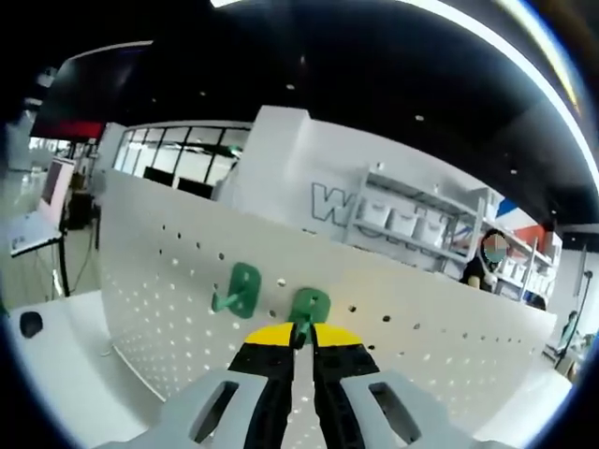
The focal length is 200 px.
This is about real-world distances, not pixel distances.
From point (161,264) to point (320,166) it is 2.62 m.
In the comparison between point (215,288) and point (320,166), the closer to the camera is point (215,288).
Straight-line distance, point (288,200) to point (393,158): 1.57 m.
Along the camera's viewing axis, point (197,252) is 0.15 m out.
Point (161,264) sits 0.16 m from the camera.
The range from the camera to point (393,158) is 2.39 m.
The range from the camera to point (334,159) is 2.55 m.
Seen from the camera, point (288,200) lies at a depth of 2.65 m.
